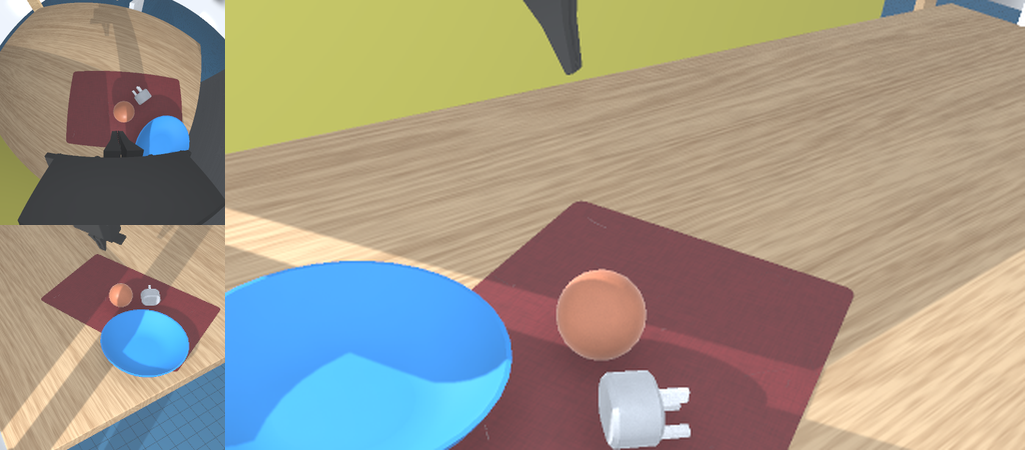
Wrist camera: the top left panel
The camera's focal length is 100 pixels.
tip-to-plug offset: 8.0 cm to the right, then 2.8 cm up, then 15.9 cm forward
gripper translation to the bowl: 15.9 cm to the right, then 9.2 cm down, then 14.0 cm forward
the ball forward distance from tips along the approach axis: 12.2 cm
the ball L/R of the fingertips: right
